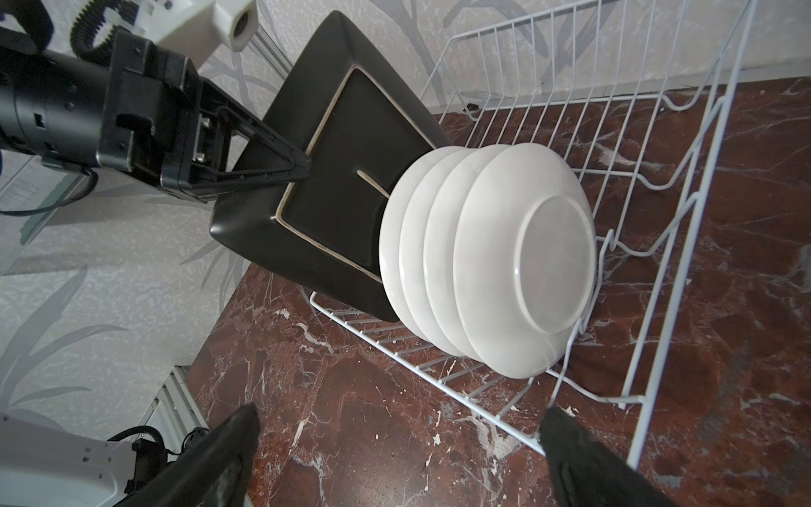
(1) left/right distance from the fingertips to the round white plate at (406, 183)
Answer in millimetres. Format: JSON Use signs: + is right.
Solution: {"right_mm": 14}
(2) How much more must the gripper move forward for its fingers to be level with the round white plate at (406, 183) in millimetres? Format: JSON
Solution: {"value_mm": 200}
